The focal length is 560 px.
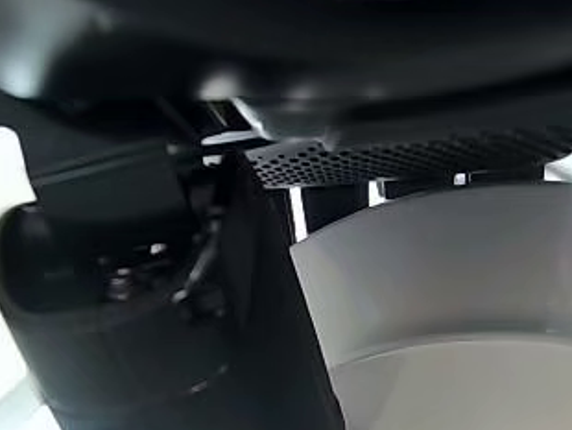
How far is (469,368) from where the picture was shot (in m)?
0.120

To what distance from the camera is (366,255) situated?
138mm

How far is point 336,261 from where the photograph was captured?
0.141 m

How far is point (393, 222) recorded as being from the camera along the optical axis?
13.9 cm

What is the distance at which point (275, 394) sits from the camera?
0.062 meters

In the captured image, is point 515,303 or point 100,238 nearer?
point 100,238

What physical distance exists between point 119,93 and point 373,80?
24mm

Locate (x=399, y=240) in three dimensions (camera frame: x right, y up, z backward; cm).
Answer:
(2.8, -0.6, -13.6)

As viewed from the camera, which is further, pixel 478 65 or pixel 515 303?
pixel 515 303

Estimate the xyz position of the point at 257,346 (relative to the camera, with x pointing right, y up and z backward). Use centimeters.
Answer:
(-0.3, -1.4, -6.0)

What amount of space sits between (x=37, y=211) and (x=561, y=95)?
0.181 feet

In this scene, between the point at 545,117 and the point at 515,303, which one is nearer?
the point at 545,117

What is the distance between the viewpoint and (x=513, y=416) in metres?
0.123

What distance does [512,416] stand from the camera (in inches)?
4.84

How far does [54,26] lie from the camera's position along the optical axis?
51 mm

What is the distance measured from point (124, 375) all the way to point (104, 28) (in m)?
0.032

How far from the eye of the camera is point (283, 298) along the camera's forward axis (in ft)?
0.215

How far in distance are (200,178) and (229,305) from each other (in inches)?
0.57

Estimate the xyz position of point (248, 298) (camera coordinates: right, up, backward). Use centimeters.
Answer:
(-0.4, -0.9, -6.0)

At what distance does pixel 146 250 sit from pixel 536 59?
42 millimetres

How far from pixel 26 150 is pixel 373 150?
56mm
